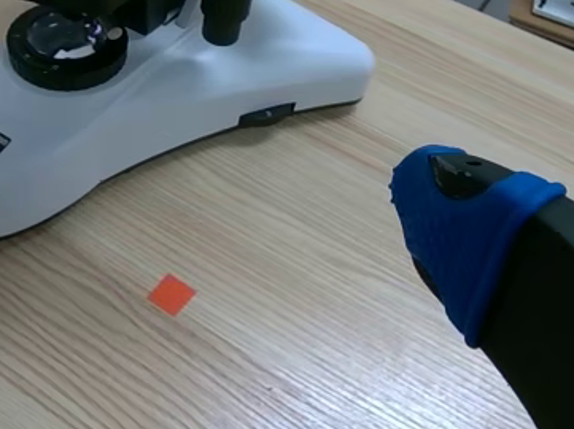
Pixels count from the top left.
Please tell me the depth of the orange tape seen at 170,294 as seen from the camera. 341 millimetres.
